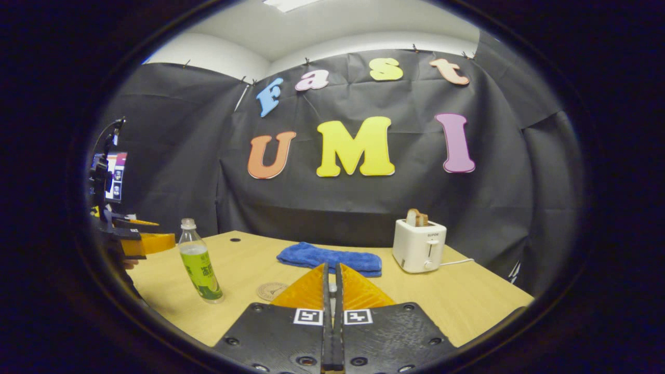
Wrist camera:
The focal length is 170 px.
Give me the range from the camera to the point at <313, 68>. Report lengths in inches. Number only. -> 35.1
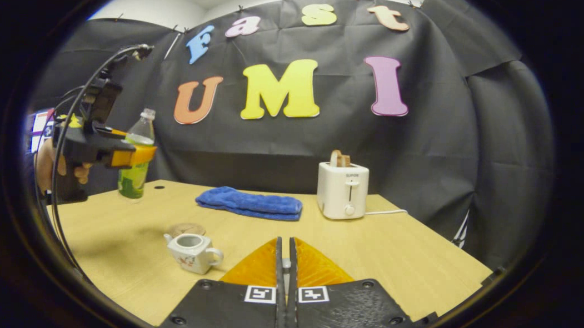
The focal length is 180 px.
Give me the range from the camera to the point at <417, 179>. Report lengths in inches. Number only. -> 23.6
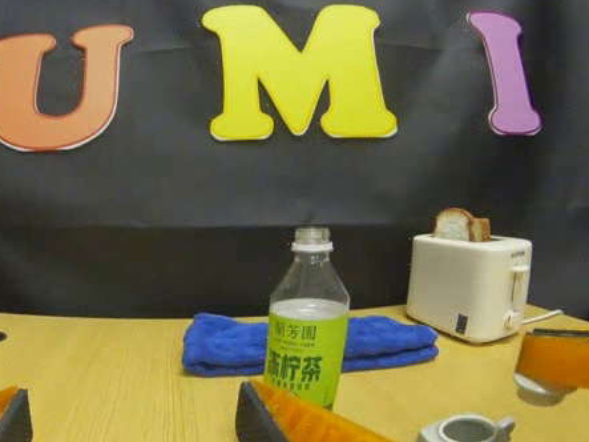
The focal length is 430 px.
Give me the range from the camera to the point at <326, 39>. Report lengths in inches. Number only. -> 29.2
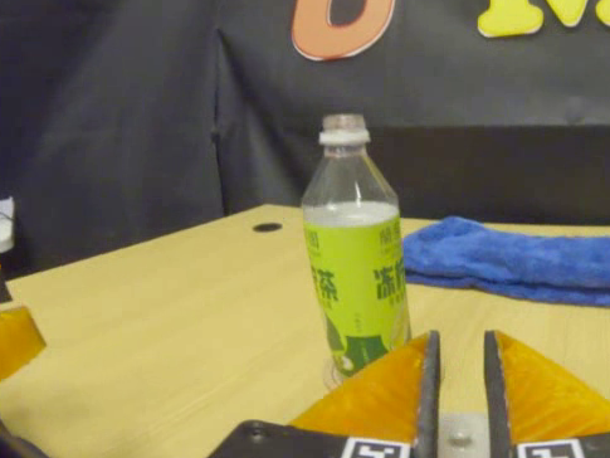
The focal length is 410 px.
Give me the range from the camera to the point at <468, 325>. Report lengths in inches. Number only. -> 13.5
